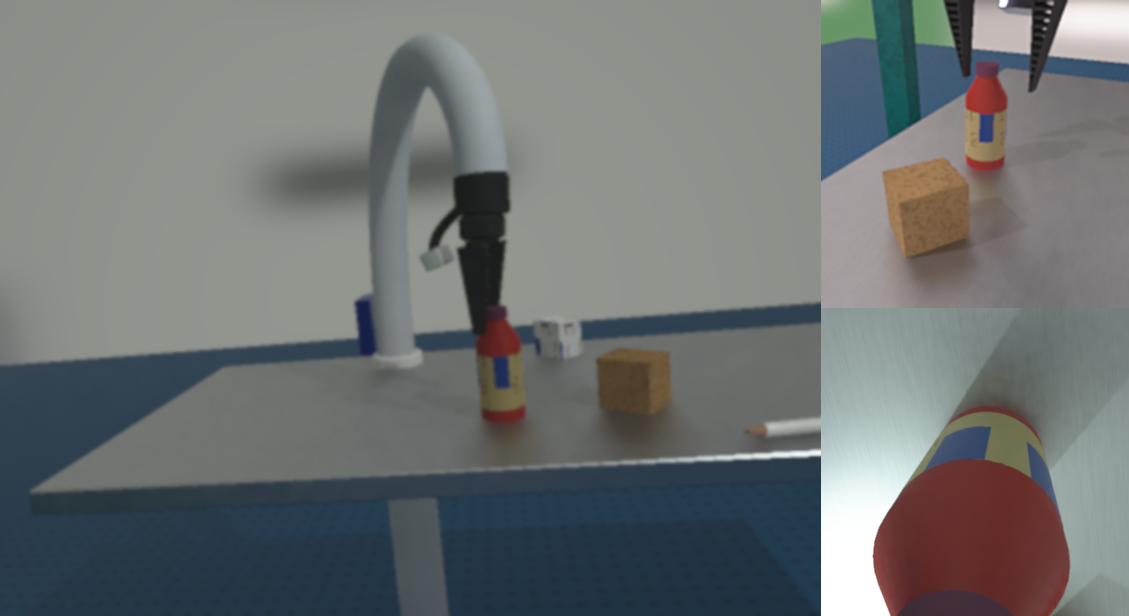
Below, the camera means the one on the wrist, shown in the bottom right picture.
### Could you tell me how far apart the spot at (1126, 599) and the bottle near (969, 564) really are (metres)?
0.176 m.

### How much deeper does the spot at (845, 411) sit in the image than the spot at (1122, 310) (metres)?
0.027 m.

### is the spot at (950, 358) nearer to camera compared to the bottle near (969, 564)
Nope.

